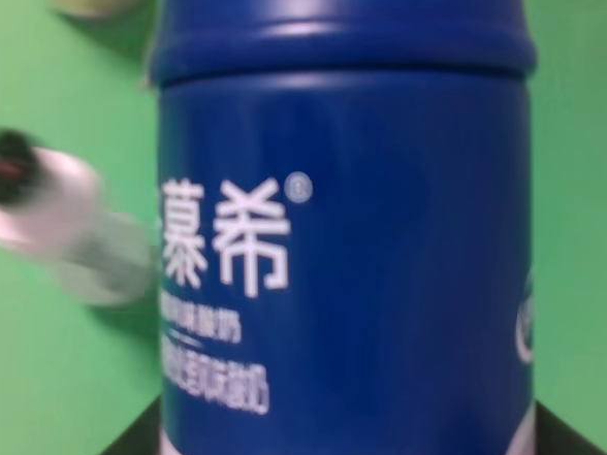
How far is pixel (x=550, y=138) to pixel (x=67, y=80)? Give it in centimetres. Answer: 29.6
How far does the camera sit from pixel (x=87, y=93)? Give it in centimetres. Answer: 38.4
Tell me the distance between the camera and pixel (x=38, y=177). Give it in centimetres. Answer: 21.9
Find how much deeper pixel (x=550, y=138) is than pixel (x=22, y=175) in this image. Give it in centimetres. Answer: 17.2
Estimate how far pixel (x=95, y=215) lies from pixel (x=54, y=398) in the physical scene. Give it in centimetres. Answer: 13.9
How much distance separates the camera from pixel (x=95, y=215)? Give it in centimetres. Answer: 24.3
how far away is pixel (x=54, y=398) from the camera in this shot
Give it in centimetres. Answer: 33.2
For this image, is pixel (x=67, y=80) less than 20 centimetres away from the camera? Write 1 for yes and 0 for no. Answer: 0
